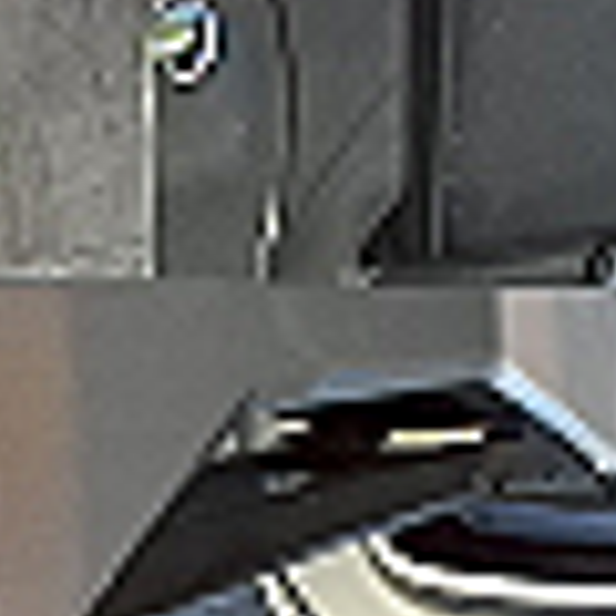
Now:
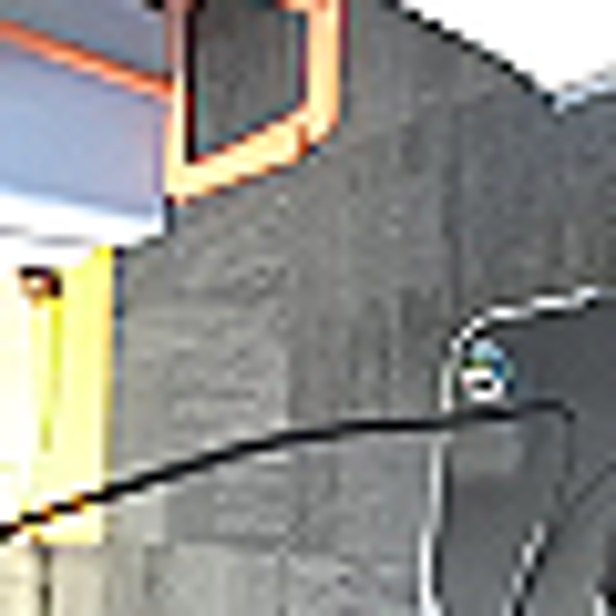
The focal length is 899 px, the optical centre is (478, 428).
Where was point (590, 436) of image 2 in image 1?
[324, 97]
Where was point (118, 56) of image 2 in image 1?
out of view
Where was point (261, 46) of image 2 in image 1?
out of view
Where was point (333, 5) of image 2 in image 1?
out of view
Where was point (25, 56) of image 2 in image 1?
out of view
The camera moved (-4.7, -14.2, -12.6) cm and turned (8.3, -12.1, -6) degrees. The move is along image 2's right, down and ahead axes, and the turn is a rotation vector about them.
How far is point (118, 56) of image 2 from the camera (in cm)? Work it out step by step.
In image 1: out of view, so can't triangulate
Depth by eye ~ 162.3 cm
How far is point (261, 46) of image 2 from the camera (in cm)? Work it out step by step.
In image 1: out of view, so can't triangulate
Depth by eye ~ 153.0 cm
